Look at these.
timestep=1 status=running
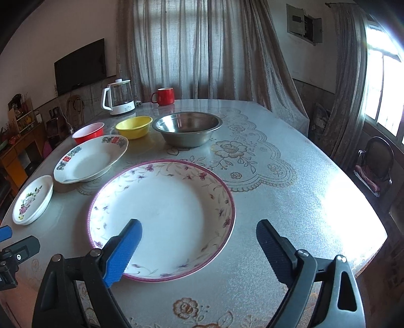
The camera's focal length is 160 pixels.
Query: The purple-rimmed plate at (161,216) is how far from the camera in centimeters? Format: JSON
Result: {"result_cm": 20.6}
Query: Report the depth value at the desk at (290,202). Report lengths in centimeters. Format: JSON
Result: {"result_cm": 23.3}
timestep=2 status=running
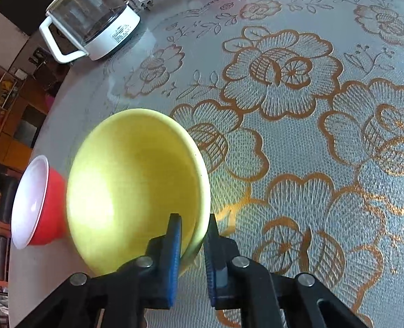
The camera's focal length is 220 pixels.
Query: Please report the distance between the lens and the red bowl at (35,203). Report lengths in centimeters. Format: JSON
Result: {"result_cm": 22.5}
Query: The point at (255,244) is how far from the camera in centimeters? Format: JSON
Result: {"result_cm": 12.5}
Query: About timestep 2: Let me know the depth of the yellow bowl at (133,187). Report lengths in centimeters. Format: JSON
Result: {"result_cm": 16.3}
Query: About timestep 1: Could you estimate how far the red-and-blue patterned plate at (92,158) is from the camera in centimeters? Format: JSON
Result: {"result_cm": 32.2}
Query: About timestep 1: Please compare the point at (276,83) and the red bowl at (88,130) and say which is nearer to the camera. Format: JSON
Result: {"result": "red bowl at (88,130)"}
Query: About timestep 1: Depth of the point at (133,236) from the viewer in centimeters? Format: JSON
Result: {"result_cm": 9.5}
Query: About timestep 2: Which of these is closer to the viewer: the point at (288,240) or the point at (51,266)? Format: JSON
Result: {"result": "point at (288,240)"}
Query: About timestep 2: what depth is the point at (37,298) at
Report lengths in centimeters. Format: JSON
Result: {"result_cm": 19.5}
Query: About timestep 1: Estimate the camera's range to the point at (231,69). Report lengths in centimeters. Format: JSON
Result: {"result_cm": 147.4}
